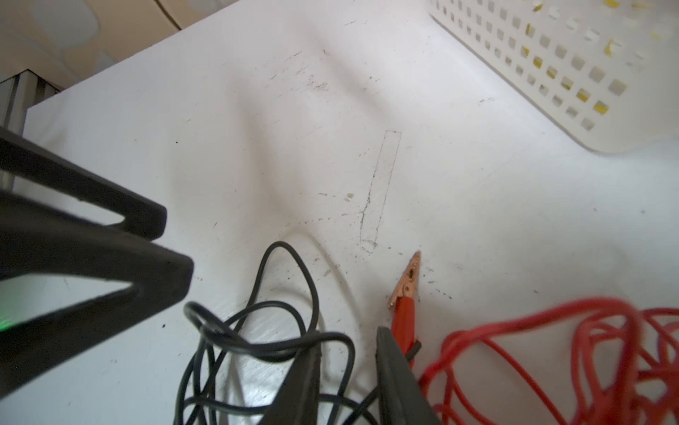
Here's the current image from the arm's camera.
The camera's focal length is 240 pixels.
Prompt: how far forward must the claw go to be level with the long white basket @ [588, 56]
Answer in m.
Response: 0.069 m.

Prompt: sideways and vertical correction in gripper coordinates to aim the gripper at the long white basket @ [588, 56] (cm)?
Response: 11.7 cm to the right; 9.6 cm up.

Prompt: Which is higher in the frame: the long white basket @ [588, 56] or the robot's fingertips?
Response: The long white basket @ [588, 56].

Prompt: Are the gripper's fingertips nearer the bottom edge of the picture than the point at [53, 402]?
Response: No.

